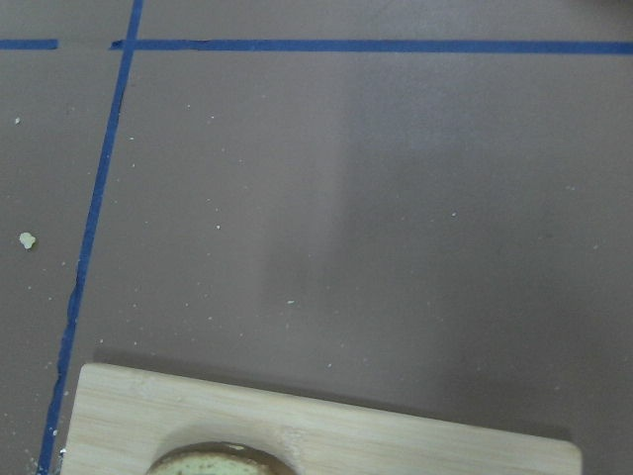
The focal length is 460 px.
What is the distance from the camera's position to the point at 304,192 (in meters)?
0.35

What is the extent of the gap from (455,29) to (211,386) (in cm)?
32.5

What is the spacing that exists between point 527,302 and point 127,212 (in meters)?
0.32

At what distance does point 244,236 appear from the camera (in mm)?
357

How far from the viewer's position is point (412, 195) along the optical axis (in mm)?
340

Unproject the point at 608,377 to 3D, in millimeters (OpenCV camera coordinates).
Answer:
(188, 91, 293)

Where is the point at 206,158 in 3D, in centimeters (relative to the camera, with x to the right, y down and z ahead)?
(-9.0, -6.3, 37.3)

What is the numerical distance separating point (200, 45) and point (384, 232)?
0.23 m

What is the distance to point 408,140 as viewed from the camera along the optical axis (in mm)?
348

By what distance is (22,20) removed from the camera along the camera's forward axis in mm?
432

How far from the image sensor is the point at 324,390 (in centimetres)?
32.5

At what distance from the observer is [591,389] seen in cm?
29.4

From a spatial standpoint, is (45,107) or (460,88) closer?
(460,88)

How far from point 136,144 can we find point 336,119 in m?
0.17

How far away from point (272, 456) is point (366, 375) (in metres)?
0.08

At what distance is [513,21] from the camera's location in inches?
13.83

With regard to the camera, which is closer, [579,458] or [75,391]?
[579,458]

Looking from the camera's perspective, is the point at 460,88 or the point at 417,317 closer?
the point at 417,317

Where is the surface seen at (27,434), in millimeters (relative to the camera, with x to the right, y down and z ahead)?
(-228, 157, 357)

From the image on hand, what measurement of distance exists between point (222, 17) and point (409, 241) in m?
0.25

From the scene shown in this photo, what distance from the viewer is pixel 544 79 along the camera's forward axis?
335mm

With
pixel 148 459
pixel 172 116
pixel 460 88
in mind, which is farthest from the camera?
pixel 172 116

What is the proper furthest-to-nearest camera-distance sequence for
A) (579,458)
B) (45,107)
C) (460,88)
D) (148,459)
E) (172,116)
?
(45,107) > (172,116) > (460,88) > (148,459) > (579,458)
